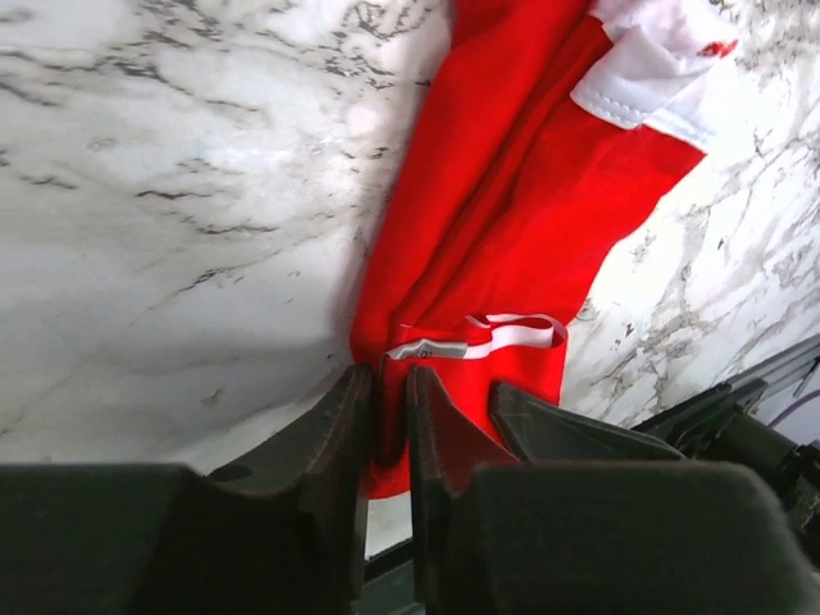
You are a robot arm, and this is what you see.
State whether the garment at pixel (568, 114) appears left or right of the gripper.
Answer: Right
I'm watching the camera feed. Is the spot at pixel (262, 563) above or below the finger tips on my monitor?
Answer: Below
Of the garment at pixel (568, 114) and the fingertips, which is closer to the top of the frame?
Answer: The garment at pixel (568, 114)
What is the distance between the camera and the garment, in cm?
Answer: 13.5 cm
